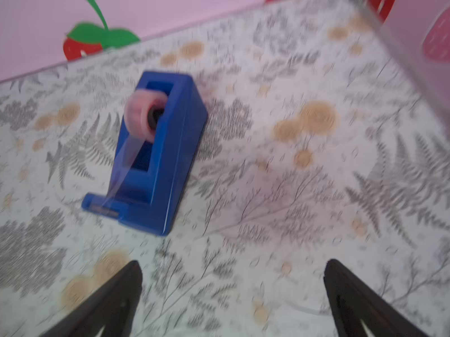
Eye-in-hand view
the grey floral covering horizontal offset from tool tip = 10.3 cm to the right
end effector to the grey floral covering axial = 11.9 cm
